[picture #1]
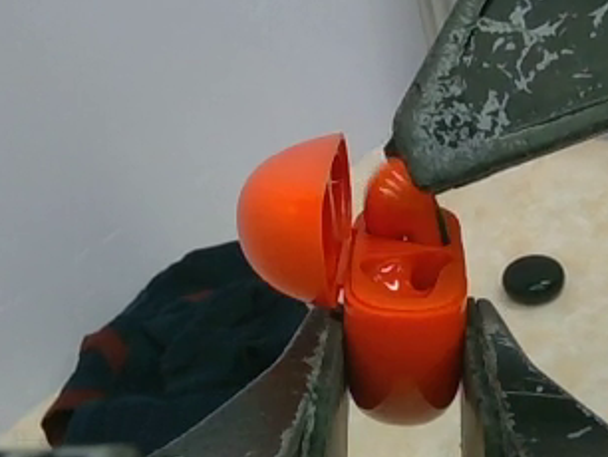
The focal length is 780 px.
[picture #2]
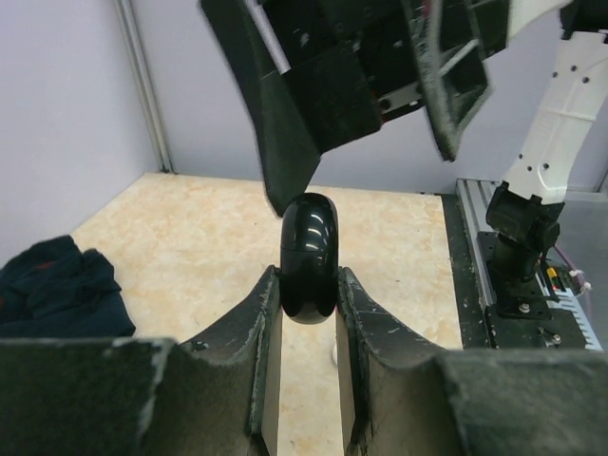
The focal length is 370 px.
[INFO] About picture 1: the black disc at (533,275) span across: 2 in
